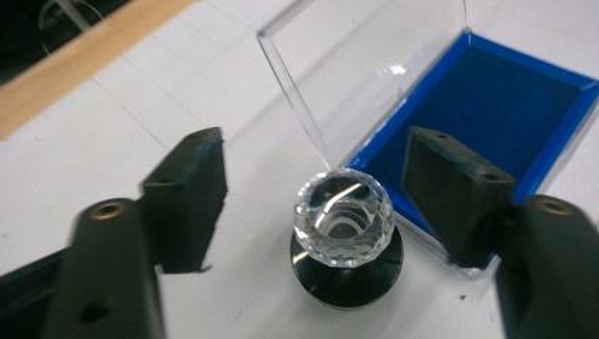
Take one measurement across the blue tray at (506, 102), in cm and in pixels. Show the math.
Physical size ≈ 8.4 cm
Edges: (421, 80), (539, 183)
Size in pixels = sqrt((539 - 421)^2 + (183 - 80)^2) = 157 px
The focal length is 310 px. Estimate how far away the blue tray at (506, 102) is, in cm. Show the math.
Depth = focal length * physical size / size in pixels = 310 * 8.4 / 157 = 16.6 cm
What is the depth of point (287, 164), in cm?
19.3
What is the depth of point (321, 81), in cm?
22.0
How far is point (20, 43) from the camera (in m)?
1.265
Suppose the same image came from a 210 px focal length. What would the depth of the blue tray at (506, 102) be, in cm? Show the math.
Depth = focal length * physical size / size in pixels = 210 * 8.4 / 157 = 11.2 cm
